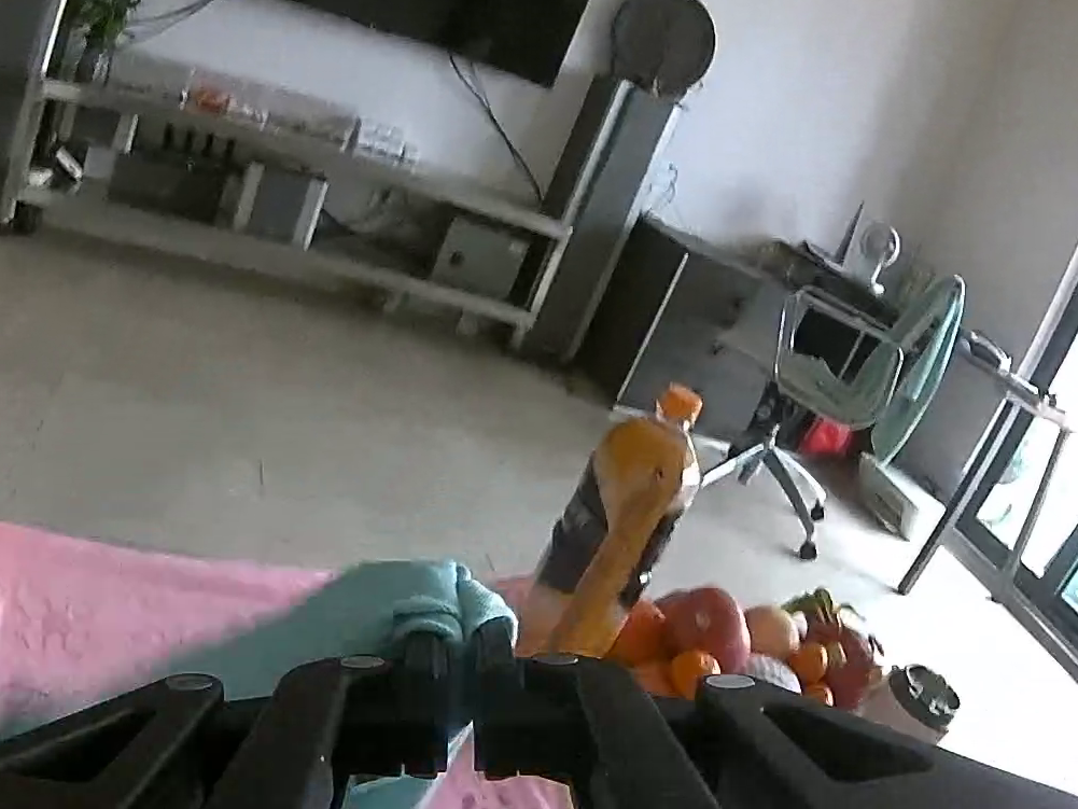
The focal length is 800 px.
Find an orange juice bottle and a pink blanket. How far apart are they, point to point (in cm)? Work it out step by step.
Orange juice bottle: at (638, 484), depth ≈ 55.3 cm
Pink blanket: at (33, 625), depth ≈ 51.3 cm
Difference across the image ≈ 44.9 cm
Depth difference = 55.3 - 51.3 = 4.0 cm
Straight-line distance = sqrt(difference across the image^2 + depth difference^2) = sqrt(44.9^2 + 4.0^2) = 45.1 cm
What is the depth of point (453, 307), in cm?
258.5
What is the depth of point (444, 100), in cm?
228.2
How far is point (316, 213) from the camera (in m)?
2.15
